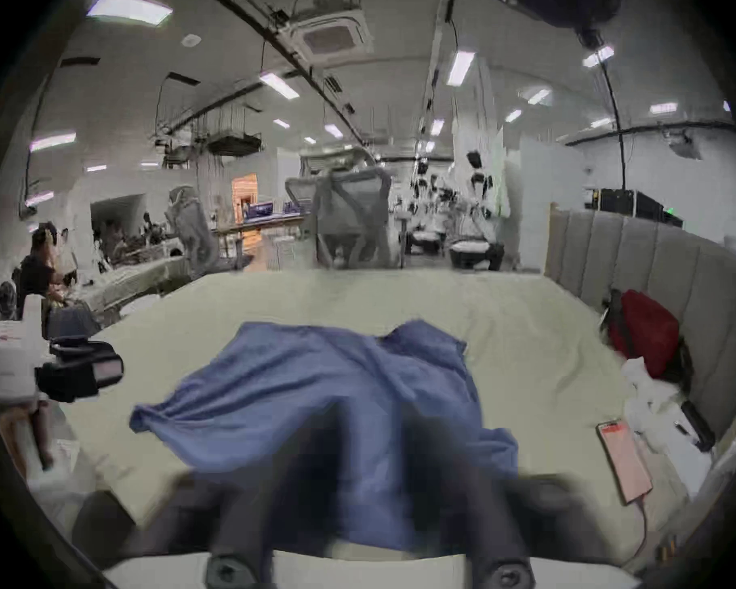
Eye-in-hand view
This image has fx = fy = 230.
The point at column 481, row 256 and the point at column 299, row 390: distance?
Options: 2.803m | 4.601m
2.803m
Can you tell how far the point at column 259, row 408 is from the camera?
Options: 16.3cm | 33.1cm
33.1cm
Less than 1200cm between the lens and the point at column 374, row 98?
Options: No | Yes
Yes
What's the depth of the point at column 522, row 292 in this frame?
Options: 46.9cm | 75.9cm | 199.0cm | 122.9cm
75.9cm
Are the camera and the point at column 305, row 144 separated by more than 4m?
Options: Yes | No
Yes
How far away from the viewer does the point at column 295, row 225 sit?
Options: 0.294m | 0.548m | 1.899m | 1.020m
1.899m
